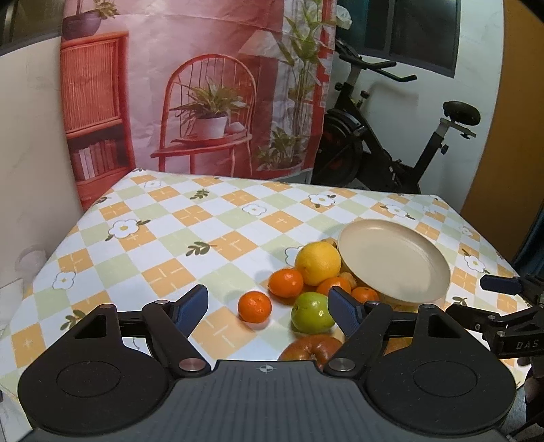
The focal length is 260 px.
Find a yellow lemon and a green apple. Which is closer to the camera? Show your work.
Yellow lemon: at (318, 261), depth ~ 29.4 cm
Green apple: at (310, 317), depth ~ 23.9 cm
Compare the depths: 23.9 < 29.4
Closer to the camera: green apple
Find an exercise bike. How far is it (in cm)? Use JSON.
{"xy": [342, 160], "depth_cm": 141.0}
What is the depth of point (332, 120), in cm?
134.2
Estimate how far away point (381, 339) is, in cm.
7.1
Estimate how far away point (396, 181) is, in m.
1.20
